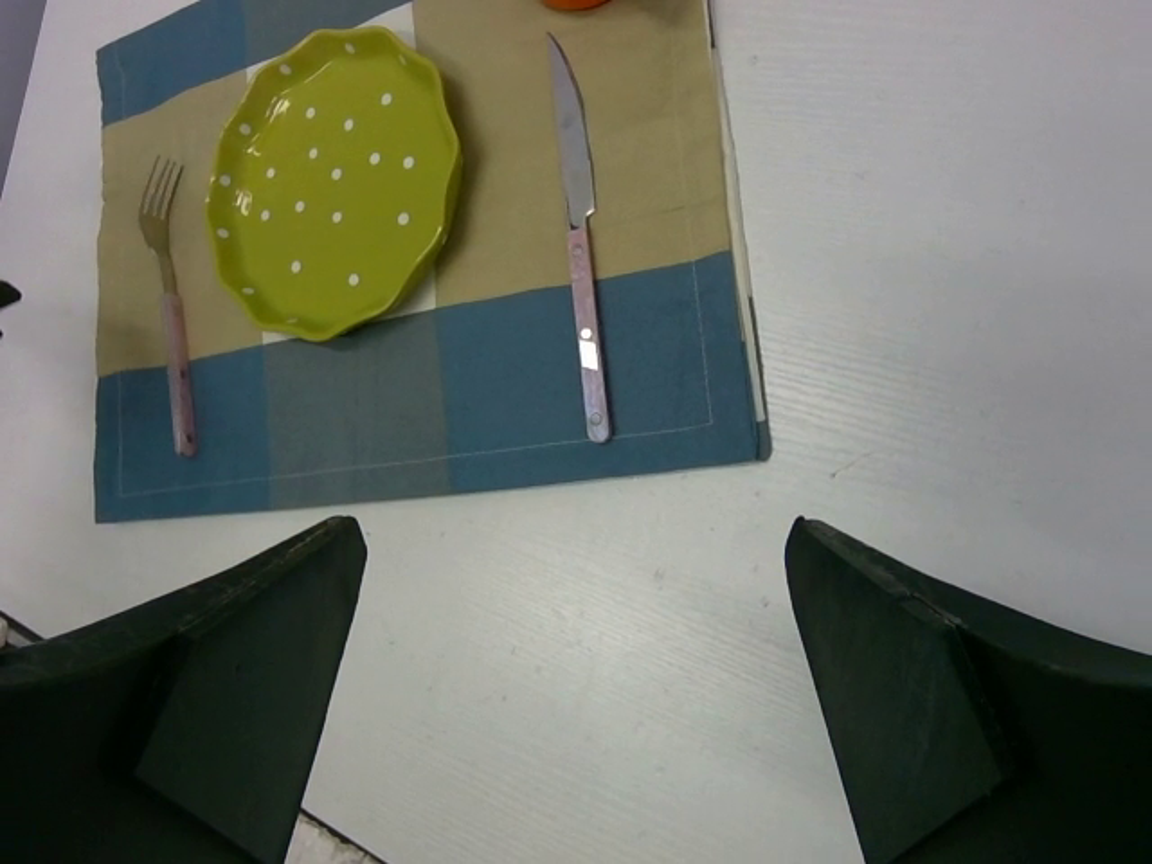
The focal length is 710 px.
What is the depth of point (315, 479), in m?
0.44
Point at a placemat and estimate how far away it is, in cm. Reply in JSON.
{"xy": [445, 396], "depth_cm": 40.9}
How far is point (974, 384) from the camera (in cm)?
30.6
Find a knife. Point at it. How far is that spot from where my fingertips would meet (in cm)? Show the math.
Where the fingertips would meet: pixel (569, 528), depth ≈ 14.9 cm
Knife: pixel (566, 94), depth ≈ 39.0 cm
Ahead = object depth - fingertip depth = 39.0 - 14.9 = 24.1 cm
Right of the fingertips ≈ -0.2 cm
Down from the fingertips ≈ -20.6 cm
Straight-line distance = sqrt(ahead^2 + right^2 + down^2) = sqrt(24.1^2 + (-0.2)^2 + (-20.6)^2) = 31.7 cm
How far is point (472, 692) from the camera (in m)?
0.39
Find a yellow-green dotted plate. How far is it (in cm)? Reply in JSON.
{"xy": [337, 157], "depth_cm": 44.5}
